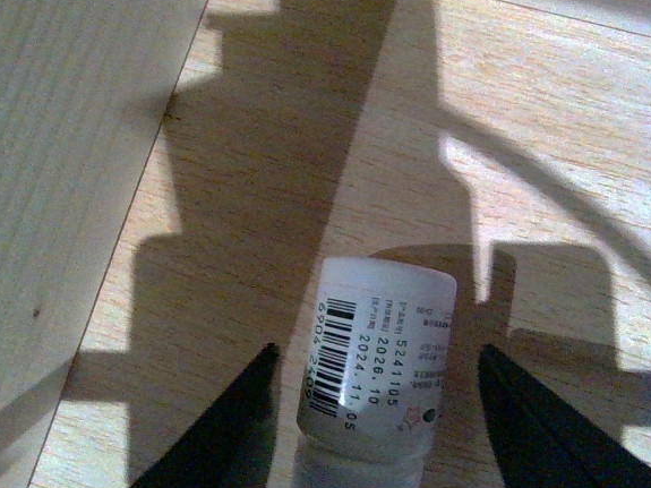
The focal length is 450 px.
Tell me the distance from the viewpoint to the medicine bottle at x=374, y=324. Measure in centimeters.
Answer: 8.3 centimeters.
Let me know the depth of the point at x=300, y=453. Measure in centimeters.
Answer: 9.0 centimeters.
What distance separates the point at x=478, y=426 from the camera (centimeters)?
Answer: 10.4 centimeters.
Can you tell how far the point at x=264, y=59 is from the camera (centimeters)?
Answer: 12.2 centimeters.
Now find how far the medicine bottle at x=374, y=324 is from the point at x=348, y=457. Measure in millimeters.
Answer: 26 millimeters.
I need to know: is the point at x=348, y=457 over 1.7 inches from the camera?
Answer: Yes.
